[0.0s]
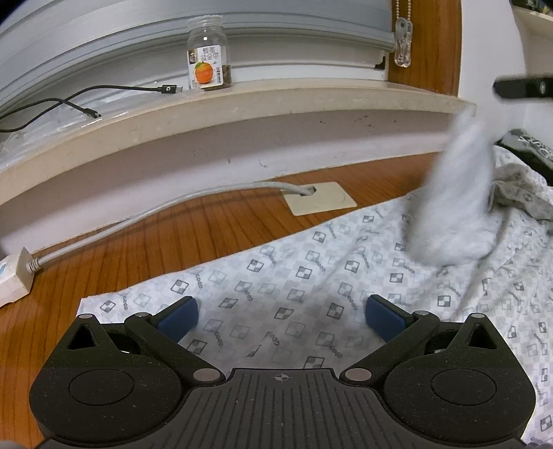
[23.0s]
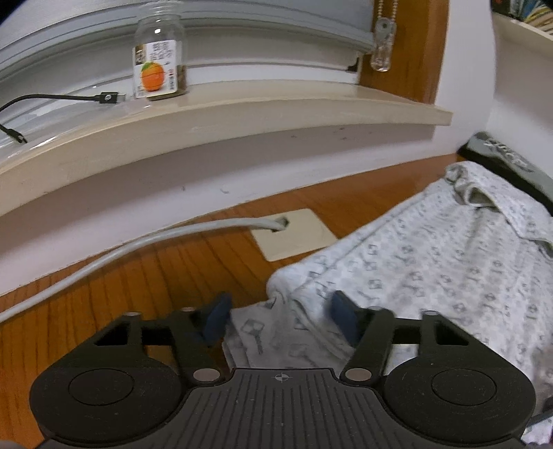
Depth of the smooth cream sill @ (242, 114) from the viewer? 6 in
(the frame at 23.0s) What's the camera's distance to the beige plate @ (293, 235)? 9 in
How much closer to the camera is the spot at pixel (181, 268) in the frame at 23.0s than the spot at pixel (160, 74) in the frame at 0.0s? 2 in
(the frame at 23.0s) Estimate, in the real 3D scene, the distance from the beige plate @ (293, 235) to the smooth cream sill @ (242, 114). 4 in
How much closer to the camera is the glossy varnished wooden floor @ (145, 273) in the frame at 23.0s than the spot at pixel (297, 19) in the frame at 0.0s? 3 in
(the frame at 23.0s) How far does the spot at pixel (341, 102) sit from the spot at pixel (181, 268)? 8 in
